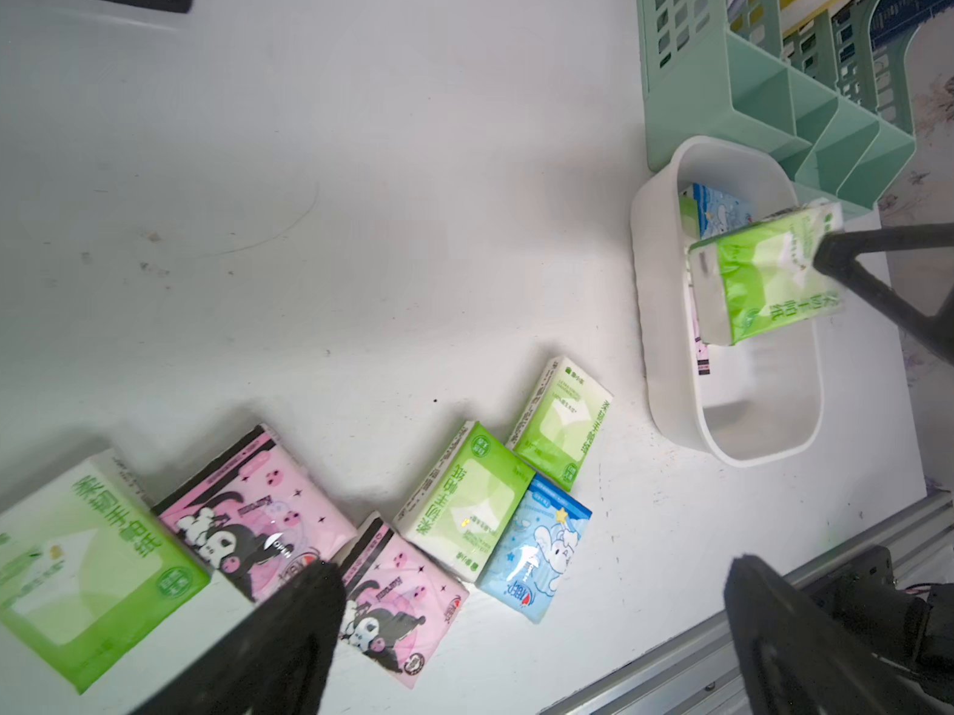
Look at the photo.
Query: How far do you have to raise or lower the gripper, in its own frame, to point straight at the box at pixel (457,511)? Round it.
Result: Down: 10 centimetres
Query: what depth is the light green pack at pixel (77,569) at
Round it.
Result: About 17 centimetres
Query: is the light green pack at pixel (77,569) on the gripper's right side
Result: No
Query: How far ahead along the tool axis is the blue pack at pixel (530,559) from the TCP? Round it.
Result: About 11 centimetres
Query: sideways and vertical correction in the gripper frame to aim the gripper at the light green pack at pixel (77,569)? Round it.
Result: Left: 19 centimetres; down: 6 centimetres
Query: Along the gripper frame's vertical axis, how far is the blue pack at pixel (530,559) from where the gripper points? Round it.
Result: Down: 14 centimetres
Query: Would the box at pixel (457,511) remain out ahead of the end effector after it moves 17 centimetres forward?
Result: No
